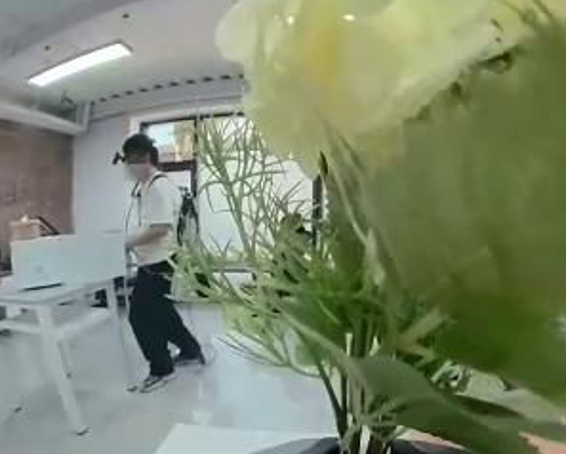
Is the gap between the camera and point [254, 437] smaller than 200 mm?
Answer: No
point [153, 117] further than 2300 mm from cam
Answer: Yes
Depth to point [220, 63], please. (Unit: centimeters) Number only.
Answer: 335.7
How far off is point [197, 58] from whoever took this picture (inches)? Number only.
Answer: 126.5
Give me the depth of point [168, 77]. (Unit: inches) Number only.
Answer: 142.8
